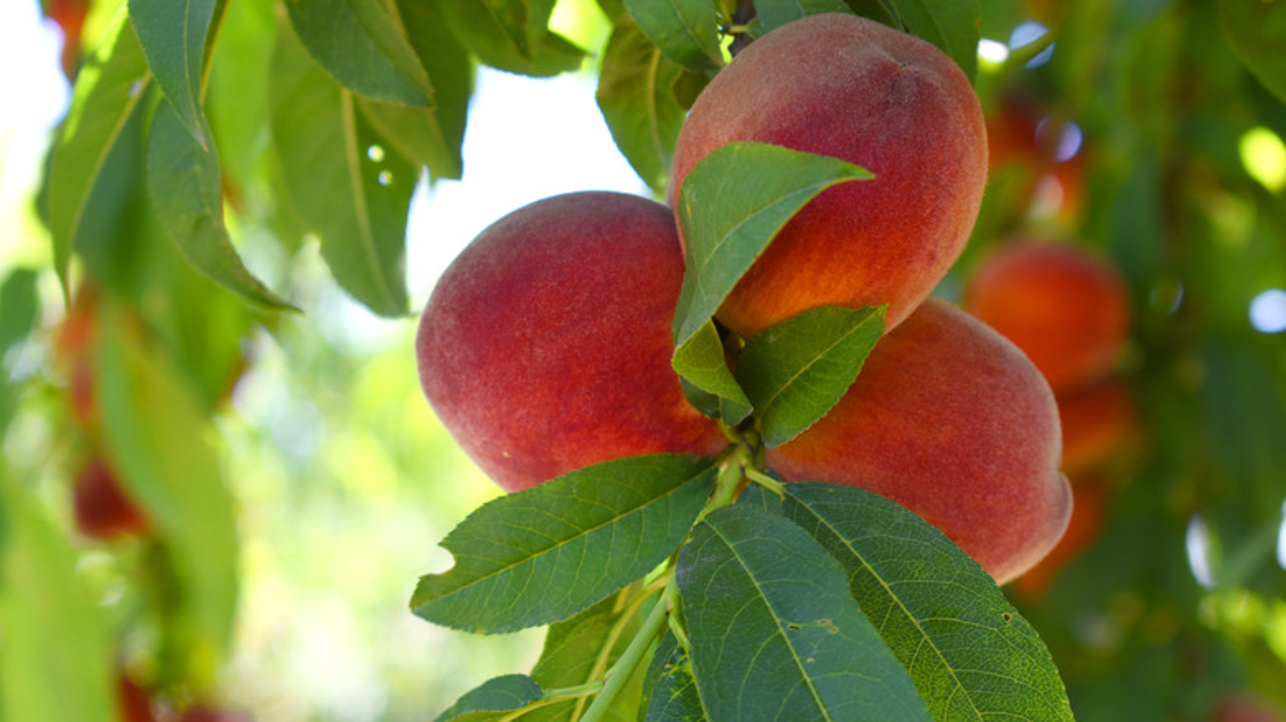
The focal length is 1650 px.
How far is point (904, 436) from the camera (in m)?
0.38
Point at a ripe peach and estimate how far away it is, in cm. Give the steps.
Location: (859, 127)
Endpoints: (830, 15), (889, 325)
Apparent size = √((889 - 830)² + (325 - 15)²) = 316 px
Real size ≈ 6.8 cm
Distance = focal length · real size / apparent size = 1650 · 6.8 / 316 = 35.5 cm
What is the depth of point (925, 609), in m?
0.34
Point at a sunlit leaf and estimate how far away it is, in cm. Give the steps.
Location: (566, 544)
Endpoints: (414, 610), (711, 475)
Apparent size = √((711 - 414)² + (610 - 475)²) = 326 px
Real size ≈ 7.1 cm
Distance = focal length · real size / apparent size = 1650 · 7.1 / 326 = 35.9 cm
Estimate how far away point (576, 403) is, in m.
0.38
